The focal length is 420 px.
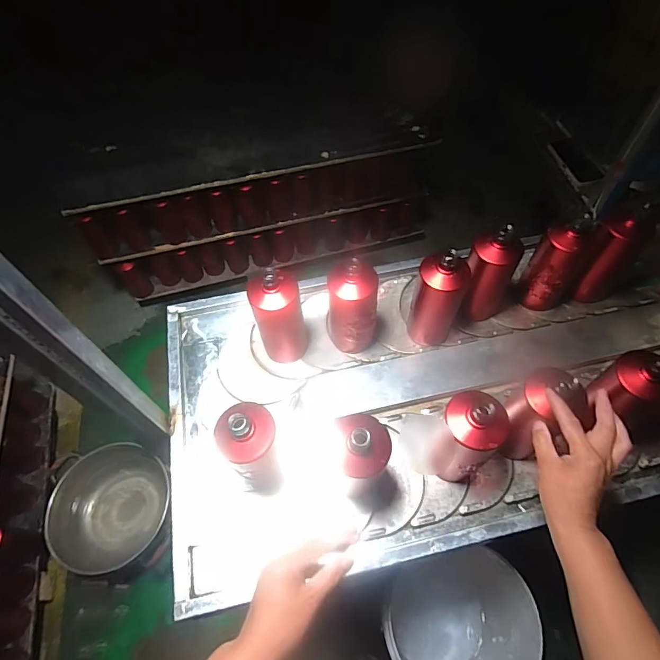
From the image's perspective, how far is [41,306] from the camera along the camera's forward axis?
431mm

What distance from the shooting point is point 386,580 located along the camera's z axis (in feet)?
3.77

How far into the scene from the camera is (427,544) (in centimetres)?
60.9

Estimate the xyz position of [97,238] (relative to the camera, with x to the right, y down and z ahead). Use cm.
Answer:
(-75.7, -29.8, 136.8)

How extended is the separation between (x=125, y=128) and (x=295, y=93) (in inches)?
22.86

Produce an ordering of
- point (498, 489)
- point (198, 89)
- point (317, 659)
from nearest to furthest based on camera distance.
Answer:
point (498, 489) → point (317, 659) → point (198, 89)

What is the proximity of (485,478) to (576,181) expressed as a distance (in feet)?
2.58

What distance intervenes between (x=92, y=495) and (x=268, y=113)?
1323mm

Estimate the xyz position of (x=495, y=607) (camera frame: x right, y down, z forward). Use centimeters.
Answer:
(43.2, 72.8, 109.9)

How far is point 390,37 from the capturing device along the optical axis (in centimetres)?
126.1

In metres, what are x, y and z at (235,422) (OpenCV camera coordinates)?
(-0.118, 0.116, 0.522)

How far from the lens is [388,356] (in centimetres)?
78.8

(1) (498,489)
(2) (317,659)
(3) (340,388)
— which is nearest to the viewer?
(1) (498,489)

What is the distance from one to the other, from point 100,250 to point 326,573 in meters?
1.35

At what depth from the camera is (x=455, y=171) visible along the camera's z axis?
1578 millimetres

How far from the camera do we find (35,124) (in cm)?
121.5

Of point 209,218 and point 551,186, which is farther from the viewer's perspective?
point 209,218

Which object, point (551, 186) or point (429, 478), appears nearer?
point (429, 478)

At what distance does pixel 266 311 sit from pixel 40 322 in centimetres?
32.5

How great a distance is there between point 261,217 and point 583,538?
1.32 metres

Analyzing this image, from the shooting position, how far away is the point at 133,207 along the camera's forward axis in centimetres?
132.8

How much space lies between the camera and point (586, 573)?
40.1 cm

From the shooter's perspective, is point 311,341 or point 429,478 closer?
point 429,478
